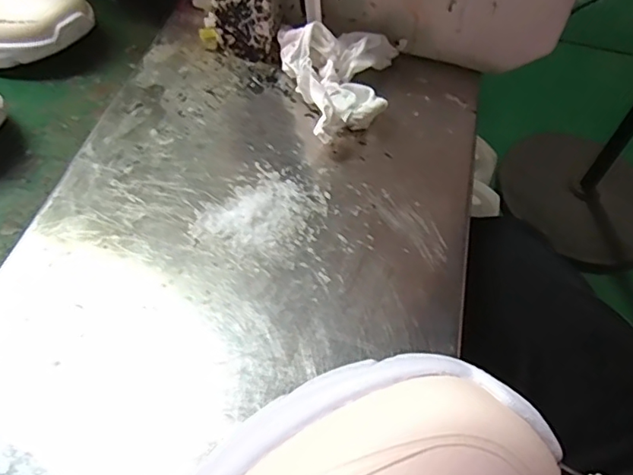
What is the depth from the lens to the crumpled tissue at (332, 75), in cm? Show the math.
Edge pixels: (278, 43), (403, 44)
Real size across the view: about 8.3 cm
Apparent size = sqrt((403 - 278)^2 + (44 - 43)^2) = 125 px
Focal length: about 540 px
Distance = focal length * real size / apparent size = 540 * 8.3 / 125 = 35.9 cm
